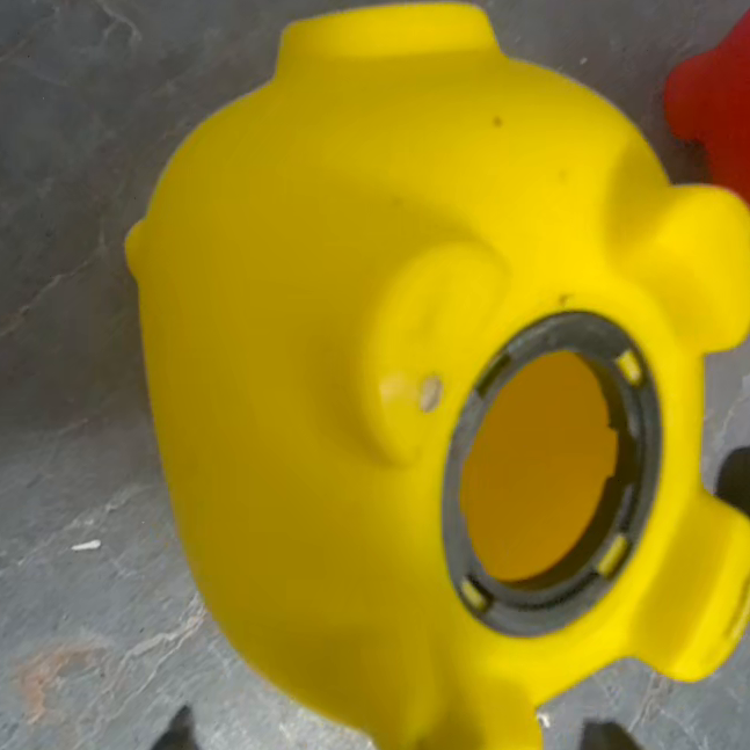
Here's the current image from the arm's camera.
would the yellow rounded piggy bank be more than 20cm across
nope
Along the viewing direction, how far away is the yellow rounded piggy bank? Answer in a sentence.
The distance between the lens and the yellow rounded piggy bank is 9.7cm.
